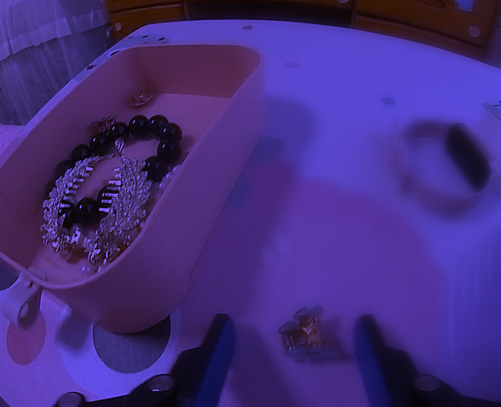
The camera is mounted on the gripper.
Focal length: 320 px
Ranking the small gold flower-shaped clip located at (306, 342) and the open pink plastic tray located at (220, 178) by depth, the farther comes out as the open pink plastic tray.
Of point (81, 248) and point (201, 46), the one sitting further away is point (201, 46).
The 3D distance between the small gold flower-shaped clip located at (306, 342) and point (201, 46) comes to 194mm.
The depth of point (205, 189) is 143mm.
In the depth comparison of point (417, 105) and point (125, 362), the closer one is point (125, 362).
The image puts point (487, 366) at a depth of 98mm.
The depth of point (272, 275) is 142mm.
